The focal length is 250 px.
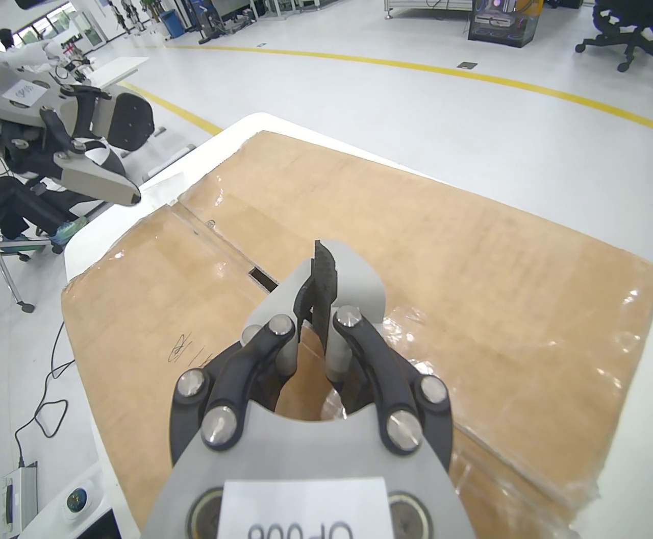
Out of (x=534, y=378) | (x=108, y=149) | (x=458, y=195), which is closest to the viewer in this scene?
(x=534, y=378)

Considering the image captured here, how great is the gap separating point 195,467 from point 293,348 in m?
0.04

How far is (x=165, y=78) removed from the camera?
3.29m

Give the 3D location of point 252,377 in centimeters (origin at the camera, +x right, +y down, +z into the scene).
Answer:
(-1.9, 3.4, 7.1)

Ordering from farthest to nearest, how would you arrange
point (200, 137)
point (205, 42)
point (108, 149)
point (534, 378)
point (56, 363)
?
1. point (205, 42)
2. point (200, 137)
3. point (108, 149)
4. point (56, 363)
5. point (534, 378)

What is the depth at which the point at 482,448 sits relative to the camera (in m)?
0.08

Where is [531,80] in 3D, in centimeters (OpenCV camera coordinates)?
(143.2, -119.4, 144.7)

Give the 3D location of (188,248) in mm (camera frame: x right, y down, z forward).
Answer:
(-95, -9, 181)

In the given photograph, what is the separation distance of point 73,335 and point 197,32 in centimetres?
642.4

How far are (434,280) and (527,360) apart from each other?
49mm

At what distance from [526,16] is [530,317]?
2.81 meters

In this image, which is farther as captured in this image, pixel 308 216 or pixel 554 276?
pixel 308 216

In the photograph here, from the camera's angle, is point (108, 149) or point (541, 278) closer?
point (541, 278)

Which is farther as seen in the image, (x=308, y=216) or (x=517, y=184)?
(x=517, y=184)

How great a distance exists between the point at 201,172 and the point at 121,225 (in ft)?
0.67

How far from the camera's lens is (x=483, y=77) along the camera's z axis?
61.97 inches

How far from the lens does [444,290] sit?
11.6 centimetres

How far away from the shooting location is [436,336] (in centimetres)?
10.6

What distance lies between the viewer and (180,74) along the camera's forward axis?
10.470 ft

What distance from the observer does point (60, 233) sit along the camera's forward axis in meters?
1.53

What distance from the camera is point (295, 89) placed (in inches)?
82.88

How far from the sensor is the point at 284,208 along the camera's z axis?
0.18m

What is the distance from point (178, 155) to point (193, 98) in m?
1.15
